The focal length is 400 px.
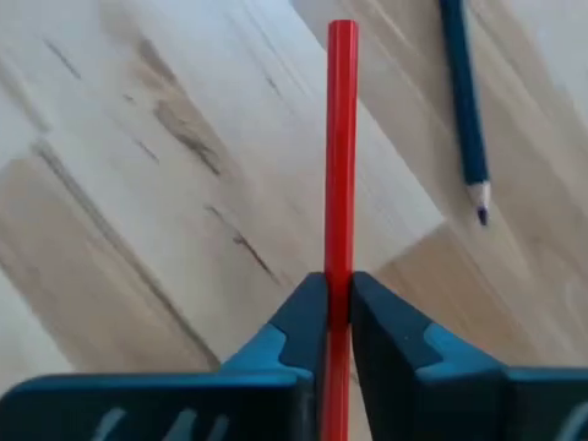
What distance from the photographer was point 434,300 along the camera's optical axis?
0.125 metres

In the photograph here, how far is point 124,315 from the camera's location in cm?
13.4

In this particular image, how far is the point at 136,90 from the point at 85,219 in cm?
4.6

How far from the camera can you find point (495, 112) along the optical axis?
12.1 cm

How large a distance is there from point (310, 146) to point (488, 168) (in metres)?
0.056

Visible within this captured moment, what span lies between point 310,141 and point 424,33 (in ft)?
0.160

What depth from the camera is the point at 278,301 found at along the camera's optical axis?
0.424ft

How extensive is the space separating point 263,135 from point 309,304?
0.212ft

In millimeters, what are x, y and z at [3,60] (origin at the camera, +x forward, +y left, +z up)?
(135, 98, 54)

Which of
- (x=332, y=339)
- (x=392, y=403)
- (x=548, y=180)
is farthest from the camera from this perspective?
(x=548, y=180)

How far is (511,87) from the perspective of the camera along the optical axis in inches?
4.74

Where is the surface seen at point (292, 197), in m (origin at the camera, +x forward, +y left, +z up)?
(0.128, 0.000, 0.007)

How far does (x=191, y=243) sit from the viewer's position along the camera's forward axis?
0.431ft

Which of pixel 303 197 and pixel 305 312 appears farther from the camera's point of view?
pixel 303 197

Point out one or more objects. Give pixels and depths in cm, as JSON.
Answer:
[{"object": "red pencil", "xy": [342, 147], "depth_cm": 10.0}, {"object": "dark blue pencil", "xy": [464, 112], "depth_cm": 12.1}]

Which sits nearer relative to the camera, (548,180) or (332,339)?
(332,339)

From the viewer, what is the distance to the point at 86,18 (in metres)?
0.132

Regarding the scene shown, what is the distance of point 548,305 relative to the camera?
0.121m
